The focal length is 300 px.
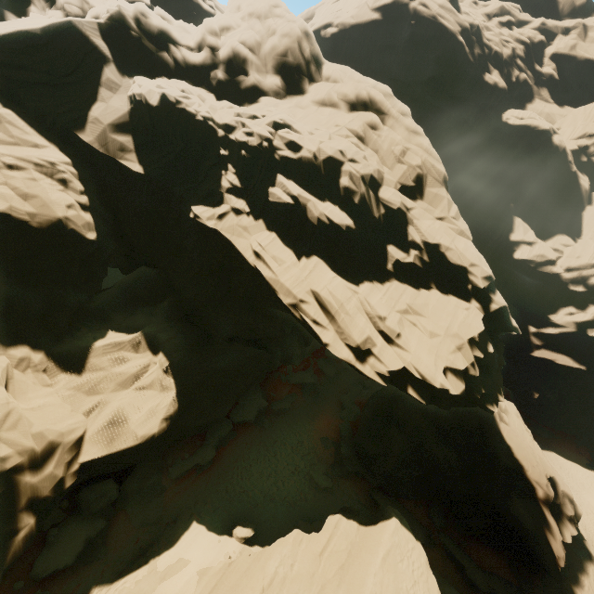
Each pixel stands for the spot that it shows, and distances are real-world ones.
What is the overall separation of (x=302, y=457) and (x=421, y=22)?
69.8 m

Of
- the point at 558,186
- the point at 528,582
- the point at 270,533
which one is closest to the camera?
the point at 270,533

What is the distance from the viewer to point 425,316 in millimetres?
16812

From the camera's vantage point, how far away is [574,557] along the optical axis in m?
26.0

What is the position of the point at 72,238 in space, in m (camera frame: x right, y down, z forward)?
(-12.31, -3.19, 16.31)

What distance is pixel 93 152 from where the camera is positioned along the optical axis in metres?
18.8

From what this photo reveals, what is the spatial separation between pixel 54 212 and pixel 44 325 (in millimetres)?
5920

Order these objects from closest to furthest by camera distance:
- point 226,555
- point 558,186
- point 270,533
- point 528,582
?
1. point 226,555
2. point 270,533
3. point 528,582
4. point 558,186

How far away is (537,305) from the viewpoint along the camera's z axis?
163 feet

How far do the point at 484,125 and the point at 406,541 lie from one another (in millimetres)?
66495

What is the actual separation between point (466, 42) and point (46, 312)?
246ft

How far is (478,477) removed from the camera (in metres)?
23.2

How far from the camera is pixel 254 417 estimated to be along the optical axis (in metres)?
24.6

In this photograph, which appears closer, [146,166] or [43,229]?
[43,229]

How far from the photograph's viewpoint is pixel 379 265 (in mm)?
18047

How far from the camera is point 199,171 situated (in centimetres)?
2050

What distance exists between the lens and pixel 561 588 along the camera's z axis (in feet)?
75.6

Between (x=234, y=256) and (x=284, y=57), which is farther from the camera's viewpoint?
(x=284, y=57)

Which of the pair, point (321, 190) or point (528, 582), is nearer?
point (321, 190)

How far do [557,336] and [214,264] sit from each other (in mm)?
56127

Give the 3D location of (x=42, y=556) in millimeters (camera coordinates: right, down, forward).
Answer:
(-10749, 10945, 12531)

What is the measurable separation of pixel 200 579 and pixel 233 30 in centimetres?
3621

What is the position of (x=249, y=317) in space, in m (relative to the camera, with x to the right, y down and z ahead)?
(-3.26, 1.42, 20.27)
